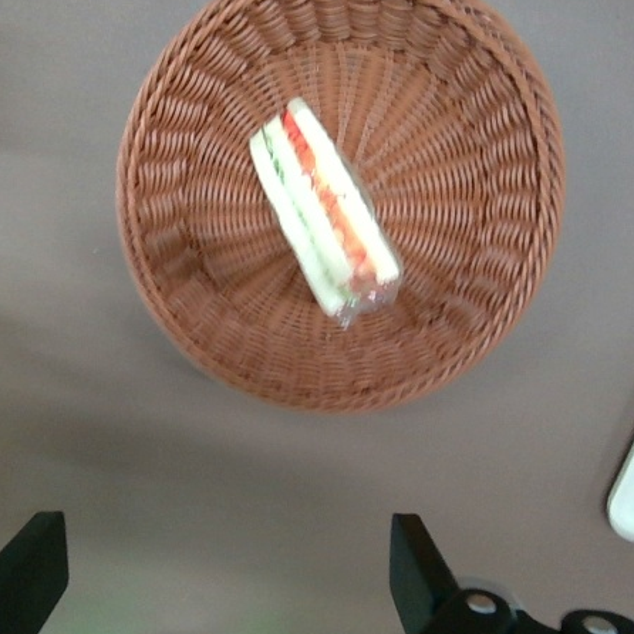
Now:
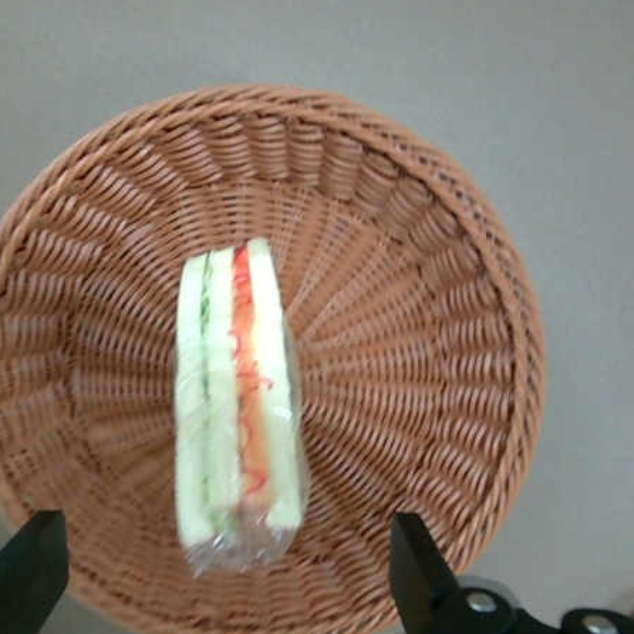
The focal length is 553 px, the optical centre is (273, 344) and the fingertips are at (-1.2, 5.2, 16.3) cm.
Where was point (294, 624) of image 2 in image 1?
[429, 368]
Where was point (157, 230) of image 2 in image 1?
[218, 130]
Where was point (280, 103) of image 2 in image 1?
out of view
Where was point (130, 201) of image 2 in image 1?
[190, 116]
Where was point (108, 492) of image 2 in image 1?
[263, 335]
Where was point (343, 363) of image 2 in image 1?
[394, 166]
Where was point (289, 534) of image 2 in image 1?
[394, 283]
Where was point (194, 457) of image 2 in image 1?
[313, 260]
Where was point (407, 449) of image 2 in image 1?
[469, 213]
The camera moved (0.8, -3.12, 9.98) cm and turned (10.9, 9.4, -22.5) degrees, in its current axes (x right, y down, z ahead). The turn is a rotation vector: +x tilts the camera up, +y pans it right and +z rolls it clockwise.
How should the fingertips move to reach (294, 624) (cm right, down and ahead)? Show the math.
In image 1: (429, 368)
Lens distortion: small
Corrected for the turn = (429, 368) rotated by (-10.9, -9.4, 22.5) degrees = (299, 512)
Parallax in y = 512 − 624 = -112 px
Pixels from centre = 512 − 344 = 168 px
Depth = (focal length × move down − pixels from centre × move ahead) / parallax = (553 × (-3.12) − 168 × 9.98) / (-112) = (-1725.36 − 1676.64) / (-112) = -3402 / (-112) = 30.4 cm
Right of the camera = (x − centre x) × depth / focal length = (294 − 273) × 30.4 / 553 = 1.2 cm
Down from the camera = (y − centre y) × depth / focal length = (624 − 344) × 30.4 / 553 = 15.4 cm
From the fingertips = (right, down, depth) − fingertips = (1.2, 15.4, 30.4) − (-1.2, 5.2, 16.3) = (2.4, 10.2, 14.1) cm
Is that point where the fingertips would close? no
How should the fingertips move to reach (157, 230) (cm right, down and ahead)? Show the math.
In image 1: (218, 130)
Lens distortion: small
Corrected for the turn = (218, 130) rotated by (-10.9, -9.4, 22.5) degrees = (196, 217)
Parallax in x = 196 − 157 = 39 px
Pixels from centre = 196 − 273 = -77 px
Depth = (focal length × move right − pixels from centre × move ahead) / parallax = (553 × 0.8 − (-77) × 9.98) / 39 = (442.4 − (-768.46)) / 39 = 1210.86 / 39 = 31.0 cm
Right of the camera = (x − centre x) × depth / focal length = (157 − 273) × 31.0 / 553 = -6.5 cm
Down from the camera = (y − centre y) × depth / focal length = (230 − 344) × 31.0 / 553 = -6.4 cm
From the fingertips = (right, down, depth) − fingertips = (-6.5, -6.4, 31.0) − (-1.2, 5.2, 16.3) = (-5.3, -11.6, 14.7) cm
Is that point where the fingertips would close? no
